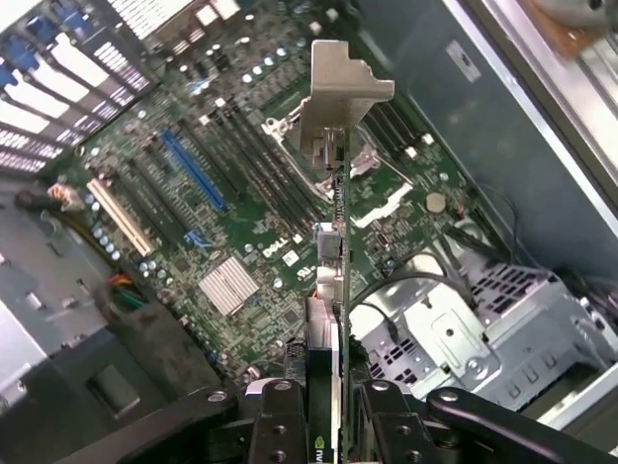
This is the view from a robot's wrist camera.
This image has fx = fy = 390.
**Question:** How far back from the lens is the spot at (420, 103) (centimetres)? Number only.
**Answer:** 37.2

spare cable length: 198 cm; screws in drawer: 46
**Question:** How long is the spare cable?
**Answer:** The spare cable is 198 cm long.

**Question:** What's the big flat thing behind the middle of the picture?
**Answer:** a green computer motherboard

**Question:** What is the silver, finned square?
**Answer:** It is a heat sink.

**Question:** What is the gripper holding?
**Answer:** It is holding a computer expansion card with a metal bracket.

